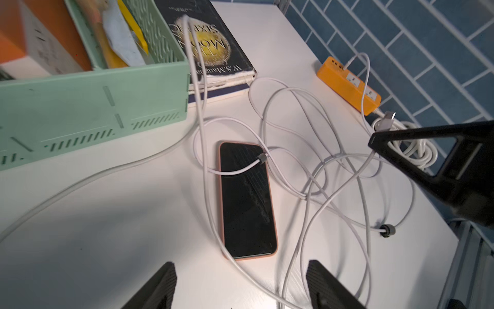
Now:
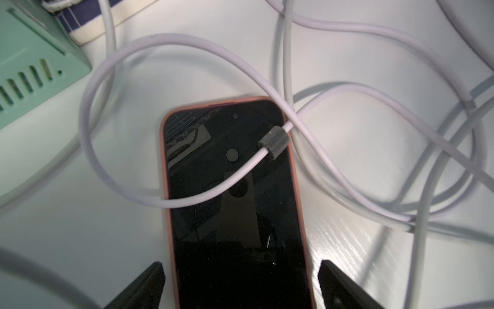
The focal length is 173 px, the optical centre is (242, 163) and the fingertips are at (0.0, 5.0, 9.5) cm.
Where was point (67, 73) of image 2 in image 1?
[180, 118]
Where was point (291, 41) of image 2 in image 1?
[266, 128]
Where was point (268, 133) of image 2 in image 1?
[259, 155]
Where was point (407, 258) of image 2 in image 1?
[304, 211]
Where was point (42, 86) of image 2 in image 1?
[169, 120]
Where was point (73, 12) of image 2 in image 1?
[189, 97]
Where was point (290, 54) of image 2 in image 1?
[266, 132]
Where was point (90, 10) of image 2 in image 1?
[192, 99]
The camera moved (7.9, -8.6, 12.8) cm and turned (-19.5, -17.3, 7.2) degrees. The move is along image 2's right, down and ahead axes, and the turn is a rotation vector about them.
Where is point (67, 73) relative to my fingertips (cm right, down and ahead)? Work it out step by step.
Match in image 1: (180, 118)
Lens distortion: small
Without the rotation = (180, 118) rotated by (19.5, 17.3, -7.2) degrees = (221, 58)
Parallax in x = 221 - 67 = 154 px
Pixels from centre = 221 - 242 = -21 px
Depth = (focal length * move right - pixels from centre * move ahead) / parallax = (173 * 7.9 - (-21) * 12.8) / 154 = (1366.7 - (-268.8)) / 154 = 1635.5 / 154 = 10.6 cm
Right of the camera: about -10.7 cm
Down from the camera: about -5.2 cm
From the fingertips = (right, down, depth) - fingertips = (-10.7, -5.2, 10.6) - (0.0, 5.0, 9.5) = (-10.7, -10.2, 1.1) cm
Between the fingers? no
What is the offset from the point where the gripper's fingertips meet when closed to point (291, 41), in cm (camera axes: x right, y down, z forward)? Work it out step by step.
Match in image 1: (266, 128)
Lens distortion: small
Without the rotation = (266, 128) rotated by (19.5, 17.3, -7.2) degrees = (322, 44)
Parallax in x = 322 - 291 = 31 px
Pixels from centre = 322 - 242 = 80 px
Depth = (focal length * move right - pixels from centre * move ahead) / parallax = (173 * 7.9 - 80 * 12.8) / 31 = (1366.7 - 1024) / 31 = 342.7 / 31 = 11.1 cm
Right of the camera: about 3.1 cm
Down from the camera: about -7.4 cm
From the fingertips = (right, down, depth) - fingertips = (3.1, -7.4, 11.1) - (0.0, 5.0, 9.5) = (3.1, -12.4, 1.6) cm
Between the fingers? no
